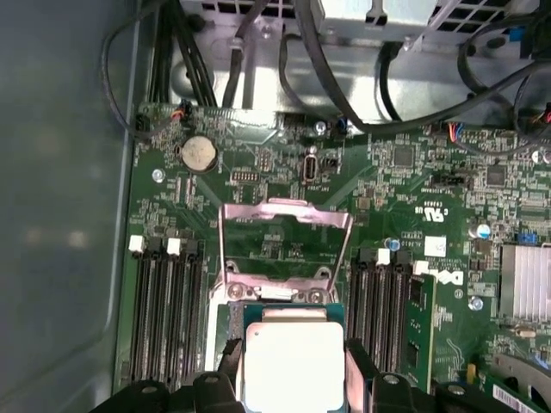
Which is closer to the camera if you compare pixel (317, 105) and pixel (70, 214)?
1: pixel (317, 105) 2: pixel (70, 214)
2: pixel (70, 214)

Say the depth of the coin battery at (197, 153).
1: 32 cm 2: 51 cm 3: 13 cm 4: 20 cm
4: 20 cm

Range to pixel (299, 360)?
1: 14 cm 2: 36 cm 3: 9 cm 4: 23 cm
1: 14 cm

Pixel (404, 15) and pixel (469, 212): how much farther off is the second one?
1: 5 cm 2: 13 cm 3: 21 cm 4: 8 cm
4: 8 cm

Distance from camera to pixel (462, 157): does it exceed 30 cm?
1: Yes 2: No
2: No

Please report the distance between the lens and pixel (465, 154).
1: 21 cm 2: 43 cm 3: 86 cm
1: 21 cm

